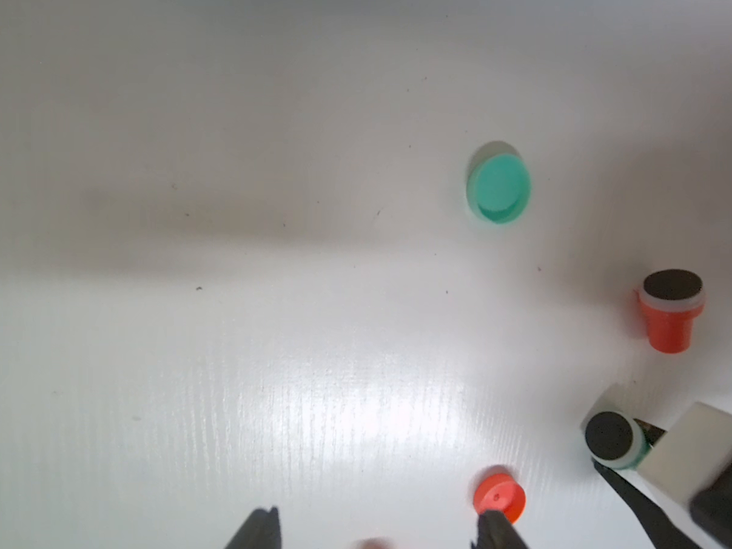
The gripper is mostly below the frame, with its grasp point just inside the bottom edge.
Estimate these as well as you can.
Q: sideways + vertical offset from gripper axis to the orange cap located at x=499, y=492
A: Move 0.063 metres to the right and 0.090 metres down.
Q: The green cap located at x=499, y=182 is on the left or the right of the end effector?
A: I'm going with right.
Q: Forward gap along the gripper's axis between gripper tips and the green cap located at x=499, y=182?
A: Looks like 0.112 metres.
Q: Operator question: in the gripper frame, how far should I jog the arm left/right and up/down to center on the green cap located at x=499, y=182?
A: The in-plane displacement from the gripper axis to the green cap located at x=499, y=182 amounts to 0.051 metres to the right and 0.053 metres up.
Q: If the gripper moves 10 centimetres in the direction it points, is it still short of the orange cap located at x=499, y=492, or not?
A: no
